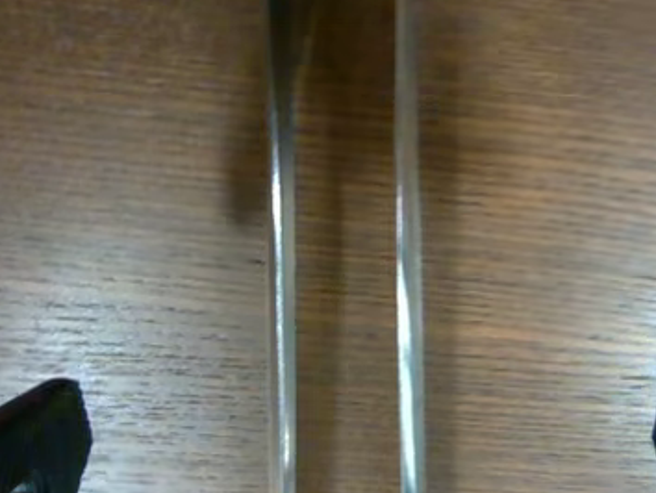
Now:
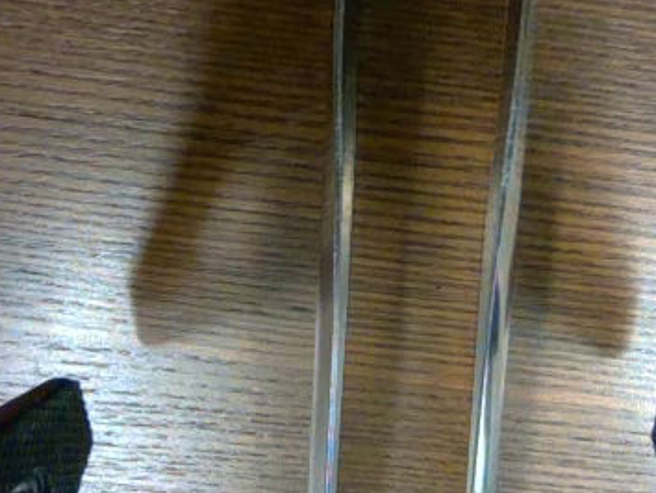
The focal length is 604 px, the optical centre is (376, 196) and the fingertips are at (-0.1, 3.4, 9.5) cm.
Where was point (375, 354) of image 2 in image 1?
[320, 299]
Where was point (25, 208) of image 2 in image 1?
[29, 183]
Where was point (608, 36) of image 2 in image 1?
[481, 29]
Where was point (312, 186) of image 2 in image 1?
[259, 157]
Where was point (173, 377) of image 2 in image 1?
[152, 327]
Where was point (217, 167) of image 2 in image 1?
[184, 144]
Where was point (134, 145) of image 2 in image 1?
[117, 128]
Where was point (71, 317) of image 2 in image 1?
[66, 277]
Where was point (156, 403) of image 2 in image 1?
[139, 352]
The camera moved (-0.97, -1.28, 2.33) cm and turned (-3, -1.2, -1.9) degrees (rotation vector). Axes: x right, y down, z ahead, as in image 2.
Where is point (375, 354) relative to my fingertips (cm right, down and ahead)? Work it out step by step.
In image 1: (320, 299)
Lens distortion: small
With the camera's turn undone = (320, 299) rotated by (3, 1.2, 1.9) degrees = (330, 265)
Parallax in y = 265 - 354 = -89 px
Pixels from centre = 265 - 196 = 69 px
Depth = (focal length * move down - pixels from centre * move ahead) / parallax = (604 * (-1.28) - 69 * 2.33) / (-89) = (-773.12 - 160.77) / (-89) = -933.89 / (-89) = 10.5 cm
Right of the camera = (x - centre x) * depth / focal length = (375 - 376) * 10.5 / 604 = 0.0 cm
Down from the camera = (y - centre y) * depth / focal length = (354 - 196) * 10.5 / 604 = 2.7 cm
Offset = (right, down, depth) - fingertips = (0.0, 2.7, 10.5) - (-0.1, 3.4, 9.5) = (0.1, -0.7, 1.0) cm
Between the fingers? maybe
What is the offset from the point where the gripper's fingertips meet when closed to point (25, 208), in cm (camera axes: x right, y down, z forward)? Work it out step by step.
In image 1: (29, 183)
Lens distortion: small
With the camera's turn undone = (29, 183) rotated by (3, 1.2, 1.9) degrees = (46, 140)
Parallax in y = 140 - 208 = -68 px
Pixels from centre = 140 - 196 = -56 px
Depth = (focal length * move down - pixels from centre * move ahead) / parallax = (604 * (-1.28) - (-56) * 2.33) / (-68) = (-773.12 - (-130.48)) / (-68) = -642.64 / (-68) = 9.5 cm
Right of the camera = (x - centre x) * depth / focal length = (25 - 376) * 9.5 / 604 = -5.5 cm
Down from the camera = (y - centre y) * depth / focal length = (208 - 196) * 9.5 / 604 = 0.2 cm
Offset = (right, down, depth) - fingertips = (-5.5, 0.2, 9.5) - (-0.1, 3.4, 9.5) = (-5.4, -3.2, 0.0) cm
Between the fingers? no
